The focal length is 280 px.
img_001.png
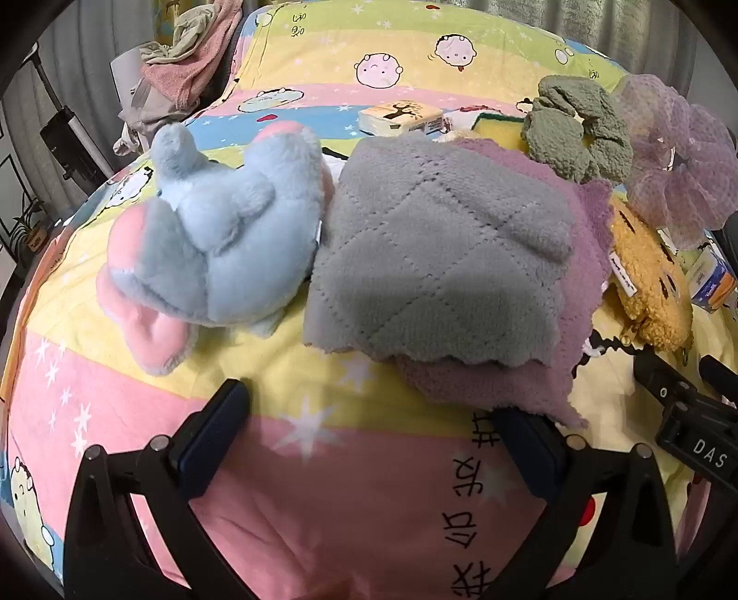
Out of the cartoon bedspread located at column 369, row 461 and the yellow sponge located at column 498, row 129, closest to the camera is the cartoon bedspread.
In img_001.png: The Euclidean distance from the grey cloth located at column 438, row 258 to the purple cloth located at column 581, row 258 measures 0.073 m.
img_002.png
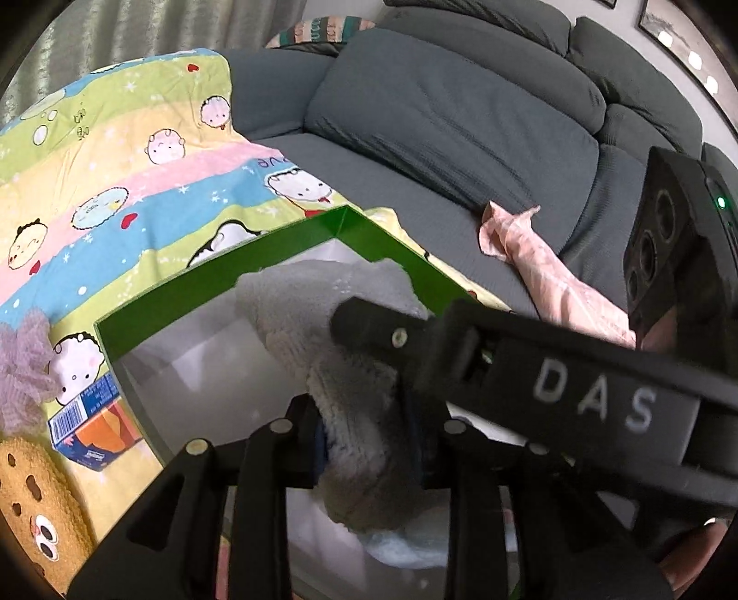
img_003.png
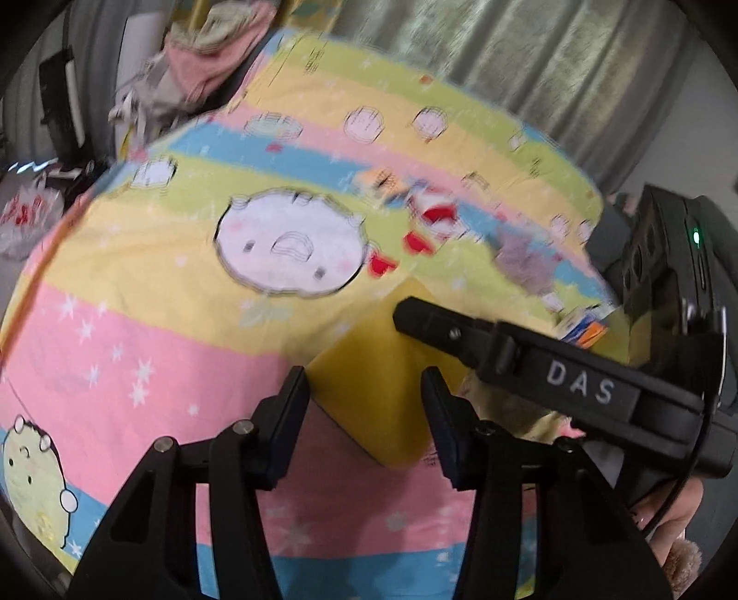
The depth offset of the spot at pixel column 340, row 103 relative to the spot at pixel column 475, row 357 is 0.356 m.
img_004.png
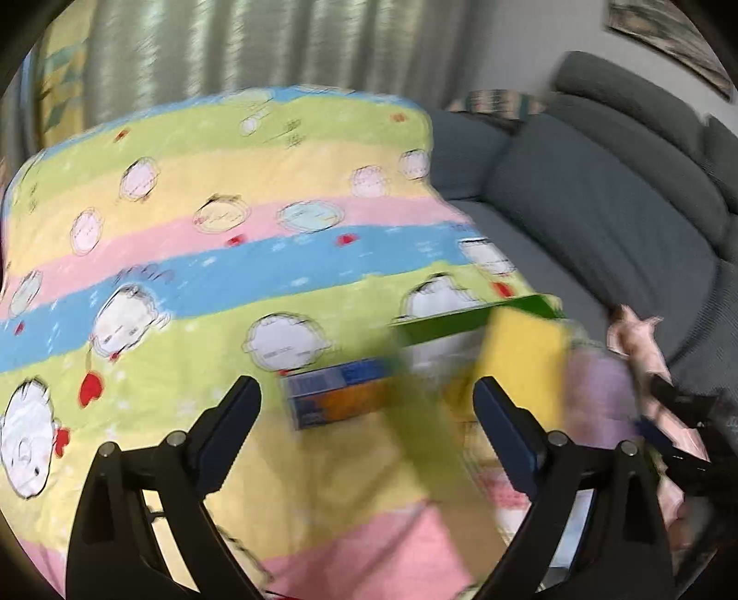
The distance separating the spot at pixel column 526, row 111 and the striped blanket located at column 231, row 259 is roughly 0.963 m.
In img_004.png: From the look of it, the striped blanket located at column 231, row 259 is 0.334 m from the camera.
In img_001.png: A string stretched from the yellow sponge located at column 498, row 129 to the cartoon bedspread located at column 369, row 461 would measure 0.189 m.
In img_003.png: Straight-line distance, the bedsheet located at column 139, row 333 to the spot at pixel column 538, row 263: 0.447 m.
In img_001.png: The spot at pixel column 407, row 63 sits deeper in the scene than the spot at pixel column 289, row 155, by 0.248 m.
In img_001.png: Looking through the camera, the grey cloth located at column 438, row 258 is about 0.090 m away.
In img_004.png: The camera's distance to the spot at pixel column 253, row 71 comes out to 0.588 m.
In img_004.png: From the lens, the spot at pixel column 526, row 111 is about 0.668 m away.
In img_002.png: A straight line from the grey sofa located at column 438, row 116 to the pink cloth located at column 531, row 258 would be 0.340 m long.
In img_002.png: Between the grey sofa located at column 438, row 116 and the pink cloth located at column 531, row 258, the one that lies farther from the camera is the grey sofa.
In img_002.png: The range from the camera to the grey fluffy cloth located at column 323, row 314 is 0.101 m.
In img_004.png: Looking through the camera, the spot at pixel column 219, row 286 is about 0.298 m away.
